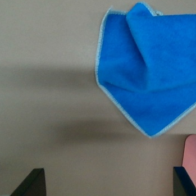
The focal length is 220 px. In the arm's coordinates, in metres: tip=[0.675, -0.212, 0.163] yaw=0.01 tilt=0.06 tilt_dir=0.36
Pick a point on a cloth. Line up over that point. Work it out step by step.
Cloth: pixel (164, 76)
Where the gripper would land: (110, 119)
Error right in the picture ≈ 0.075 m
Error up in the picture ≈ 0.066 m
Picture right, in the arm's axes = (cos(yaw), sin(yaw)) = (cos(0.01), sin(0.01)) = (1.000, 0.010)
Picture up, in the arm's axes = (-sin(yaw), cos(yaw)) = (-0.010, 1.000)
Move = error right × picture right + error up × picture up = 0.075 × (1.000, 0.010) + 0.066 × (-0.010, 1.000) = (0.074, 0.067) m
Target = tip + move = (0.675, -0.212) + (0.074, 0.067) = (0.749, -0.145) m
Length of the move = √(0.074² + 0.067²) = 0.100 m
Lined up before moving (within 0.02 m)? 0.100 ≥ 0.02, so no
